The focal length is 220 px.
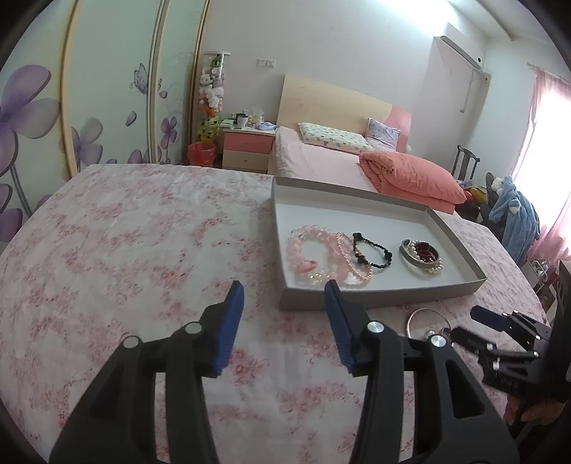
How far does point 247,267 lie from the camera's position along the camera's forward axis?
0.731 feet

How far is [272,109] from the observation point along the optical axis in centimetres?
193.7

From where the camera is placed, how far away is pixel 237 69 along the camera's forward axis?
5.380ft

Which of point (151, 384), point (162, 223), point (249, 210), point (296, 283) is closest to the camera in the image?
point (151, 384)

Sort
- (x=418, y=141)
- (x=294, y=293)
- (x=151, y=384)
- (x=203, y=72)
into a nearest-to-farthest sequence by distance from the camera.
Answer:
(x=151, y=384) → (x=294, y=293) → (x=203, y=72) → (x=418, y=141)

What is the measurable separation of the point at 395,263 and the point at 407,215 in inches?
6.38

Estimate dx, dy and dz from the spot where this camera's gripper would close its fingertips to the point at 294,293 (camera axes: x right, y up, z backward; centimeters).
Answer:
(0.8, -1.4, -4.1)

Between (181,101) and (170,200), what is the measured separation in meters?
1.815

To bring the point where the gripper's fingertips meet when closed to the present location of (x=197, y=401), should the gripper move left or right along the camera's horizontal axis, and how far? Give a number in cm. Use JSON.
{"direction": "left", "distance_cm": 2.4}

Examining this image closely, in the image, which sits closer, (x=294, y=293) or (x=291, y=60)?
(x=294, y=293)

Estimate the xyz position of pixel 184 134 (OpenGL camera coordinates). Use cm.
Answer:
(-98.0, 95.9, -182.9)

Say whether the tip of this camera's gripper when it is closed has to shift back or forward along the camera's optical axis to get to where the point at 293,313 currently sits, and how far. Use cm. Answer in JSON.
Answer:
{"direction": "forward", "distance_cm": 6.0}

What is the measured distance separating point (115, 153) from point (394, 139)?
243.7cm

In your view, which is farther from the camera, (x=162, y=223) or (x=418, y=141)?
(x=418, y=141)

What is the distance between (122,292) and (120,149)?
115.5 cm

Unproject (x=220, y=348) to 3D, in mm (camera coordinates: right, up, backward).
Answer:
(-24, -43, -71)

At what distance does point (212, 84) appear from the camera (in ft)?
5.107

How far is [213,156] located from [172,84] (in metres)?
0.760

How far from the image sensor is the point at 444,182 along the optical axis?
1.138 m

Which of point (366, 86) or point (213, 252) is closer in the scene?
point (213, 252)

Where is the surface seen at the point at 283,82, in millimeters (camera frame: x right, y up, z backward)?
(-8, 1451, -1767)

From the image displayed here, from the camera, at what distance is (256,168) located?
196.2 cm

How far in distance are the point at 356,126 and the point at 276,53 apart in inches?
43.93

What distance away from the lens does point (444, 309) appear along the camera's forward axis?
216mm

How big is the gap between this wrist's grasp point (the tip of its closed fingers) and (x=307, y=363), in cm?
7.6

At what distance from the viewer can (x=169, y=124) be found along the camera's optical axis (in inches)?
55.79

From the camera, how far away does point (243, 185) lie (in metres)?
0.360
